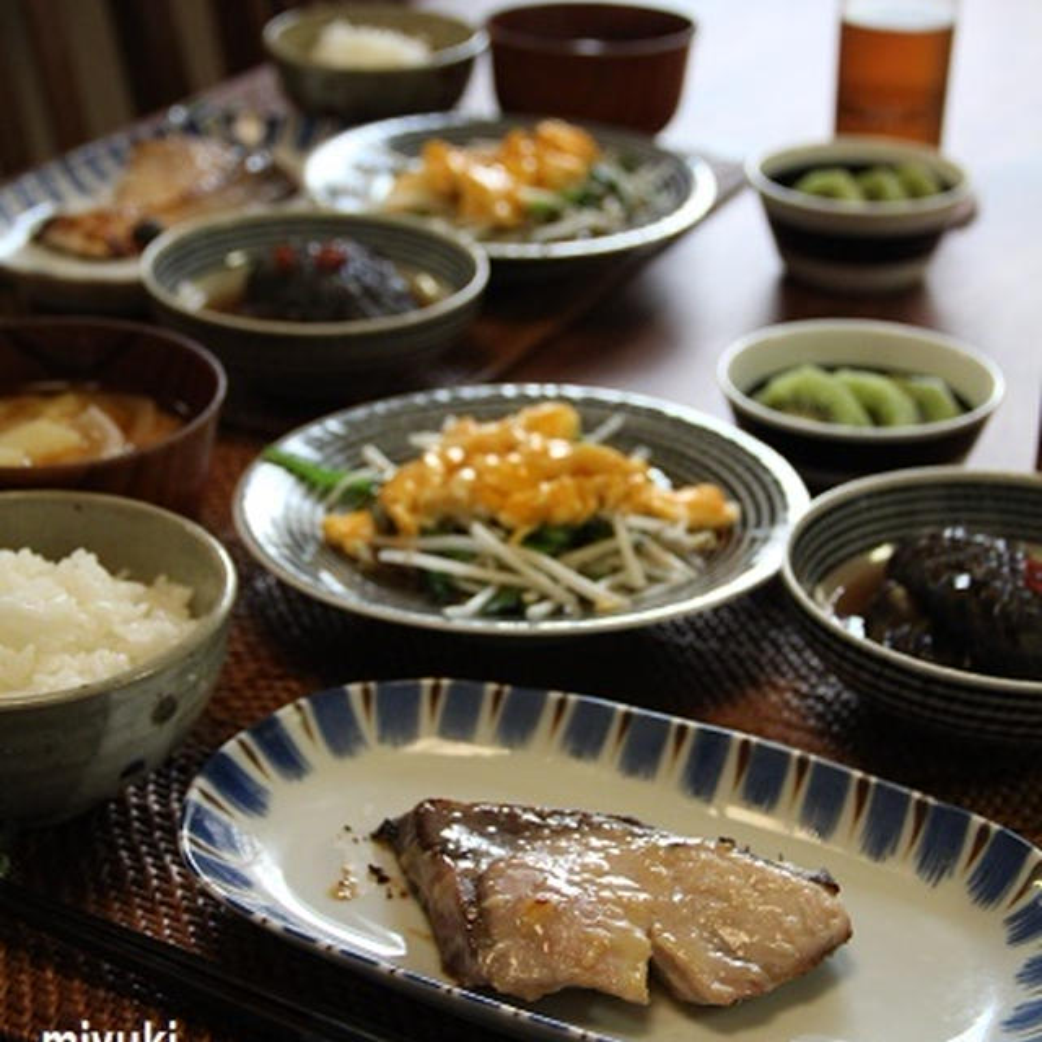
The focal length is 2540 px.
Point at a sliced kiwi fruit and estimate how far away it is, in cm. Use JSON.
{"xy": [813, 396], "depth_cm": 95.6}
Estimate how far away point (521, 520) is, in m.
0.875
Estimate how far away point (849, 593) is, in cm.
85.1
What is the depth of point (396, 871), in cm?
74.4
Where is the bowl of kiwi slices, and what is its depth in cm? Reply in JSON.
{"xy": [860, 394], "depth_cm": 96.0}
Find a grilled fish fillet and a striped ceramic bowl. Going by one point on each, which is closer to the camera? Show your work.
Grilled fish fillet: pixel (608, 904), depth ~ 70.6 cm
Striped ceramic bowl: pixel (308, 344), depth ~ 97.6 cm
Depths: 70.6 < 97.6
Closer to the camera: grilled fish fillet
